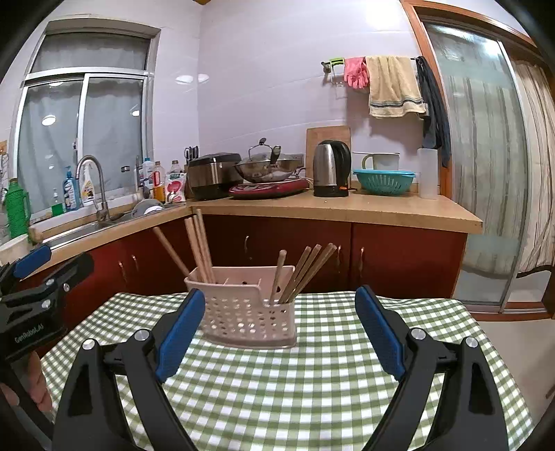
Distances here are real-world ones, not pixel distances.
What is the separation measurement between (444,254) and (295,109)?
1.090 m

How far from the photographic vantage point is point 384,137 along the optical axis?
0.929m

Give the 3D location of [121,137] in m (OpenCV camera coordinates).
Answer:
(-1.152, -0.707, 1.122)

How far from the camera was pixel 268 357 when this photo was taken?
335mm

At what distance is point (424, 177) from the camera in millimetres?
714

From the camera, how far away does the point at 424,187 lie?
72.5 cm

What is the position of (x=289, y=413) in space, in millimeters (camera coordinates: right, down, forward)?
(14, 252, 220)

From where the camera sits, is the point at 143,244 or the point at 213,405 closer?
the point at 213,405

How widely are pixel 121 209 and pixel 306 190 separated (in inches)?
43.33

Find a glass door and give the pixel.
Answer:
(486,173)

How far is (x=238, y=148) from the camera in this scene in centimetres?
138.7

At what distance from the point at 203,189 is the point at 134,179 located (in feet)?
2.435

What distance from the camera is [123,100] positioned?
3.453 feet

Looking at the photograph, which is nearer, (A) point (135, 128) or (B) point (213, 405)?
(B) point (213, 405)

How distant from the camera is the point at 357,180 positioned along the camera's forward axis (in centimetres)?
106.5

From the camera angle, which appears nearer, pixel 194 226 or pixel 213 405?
pixel 213 405

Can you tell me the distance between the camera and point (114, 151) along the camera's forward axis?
43.16 inches

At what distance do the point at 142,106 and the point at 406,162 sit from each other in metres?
1.822
